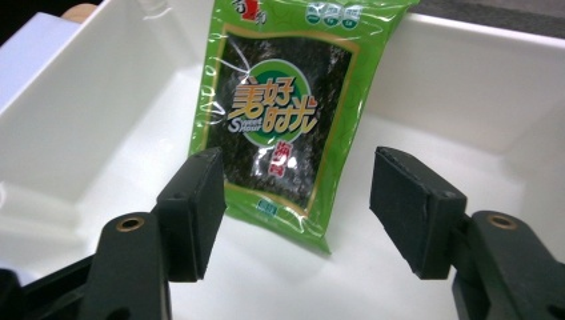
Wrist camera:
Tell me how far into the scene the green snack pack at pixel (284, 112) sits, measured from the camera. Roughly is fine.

17 cm

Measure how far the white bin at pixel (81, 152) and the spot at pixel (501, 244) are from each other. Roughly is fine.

25 cm

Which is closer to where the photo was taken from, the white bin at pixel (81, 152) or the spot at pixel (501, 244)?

The spot at pixel (501, 244)

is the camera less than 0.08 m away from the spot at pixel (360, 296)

No

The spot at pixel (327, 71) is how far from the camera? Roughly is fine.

15 cm

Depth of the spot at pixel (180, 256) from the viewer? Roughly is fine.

7 cm

